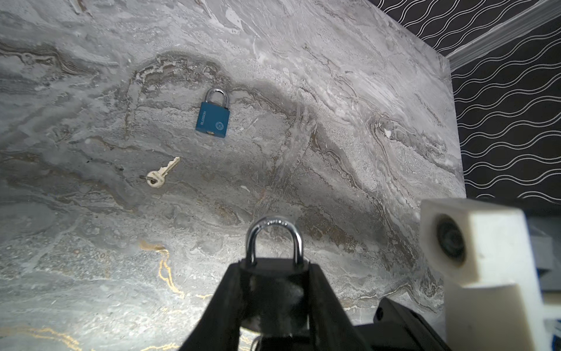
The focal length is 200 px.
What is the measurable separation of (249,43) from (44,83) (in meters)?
0.246

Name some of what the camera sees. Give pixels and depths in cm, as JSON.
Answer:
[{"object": "blue rectangular metal padlock", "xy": [212, 120], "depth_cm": 24.9}]

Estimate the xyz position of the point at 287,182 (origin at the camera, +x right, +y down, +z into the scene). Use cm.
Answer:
(1.8, 2.5, 29.6)

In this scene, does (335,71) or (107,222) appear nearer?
(107,222)

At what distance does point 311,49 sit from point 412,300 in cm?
47.1

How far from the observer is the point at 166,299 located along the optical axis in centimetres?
20.9

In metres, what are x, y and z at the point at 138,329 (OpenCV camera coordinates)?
(-0.137, 0.154, 0.196)

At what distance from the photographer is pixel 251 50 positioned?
30.8 centimetres

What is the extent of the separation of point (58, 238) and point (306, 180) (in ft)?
0.934

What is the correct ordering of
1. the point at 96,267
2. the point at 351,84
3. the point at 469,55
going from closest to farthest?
the point at 96,267 → the point at 351,84 → the point at 469,55

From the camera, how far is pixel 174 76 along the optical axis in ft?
0.827

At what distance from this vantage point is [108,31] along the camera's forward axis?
22.9cm

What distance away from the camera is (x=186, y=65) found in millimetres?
262

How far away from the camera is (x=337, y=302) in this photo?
0.068m

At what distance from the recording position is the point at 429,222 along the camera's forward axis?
99mm

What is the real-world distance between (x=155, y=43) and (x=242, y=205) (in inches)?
8.77

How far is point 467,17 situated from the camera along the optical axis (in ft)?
1.710

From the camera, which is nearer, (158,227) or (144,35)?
(158,227)
